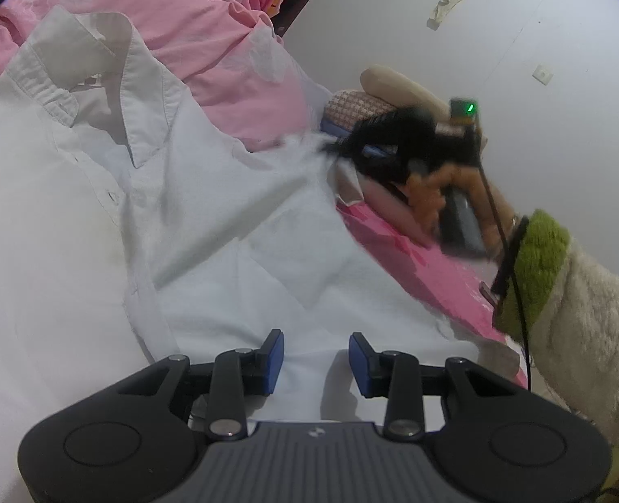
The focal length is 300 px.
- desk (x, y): not found
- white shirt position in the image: (216,218)
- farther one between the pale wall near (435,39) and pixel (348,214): the pale wall near (435,39)
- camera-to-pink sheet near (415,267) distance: 38.1cm
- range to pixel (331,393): 14.2cm
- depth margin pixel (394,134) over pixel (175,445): 21.6cm
